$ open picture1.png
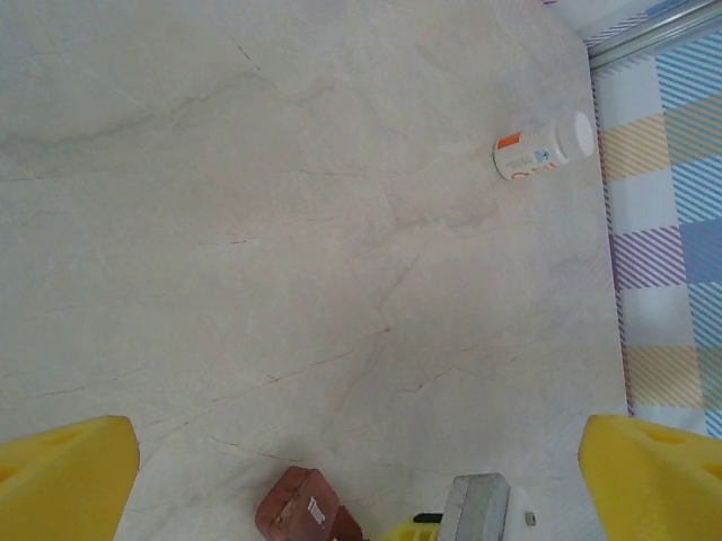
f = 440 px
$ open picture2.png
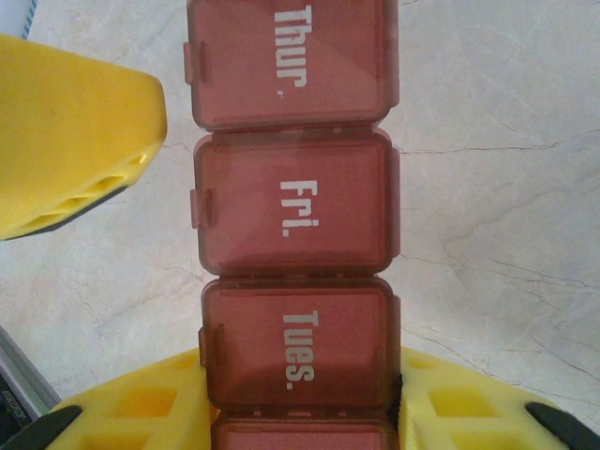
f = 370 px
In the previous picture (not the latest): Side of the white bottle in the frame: right.
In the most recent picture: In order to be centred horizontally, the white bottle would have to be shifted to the right.
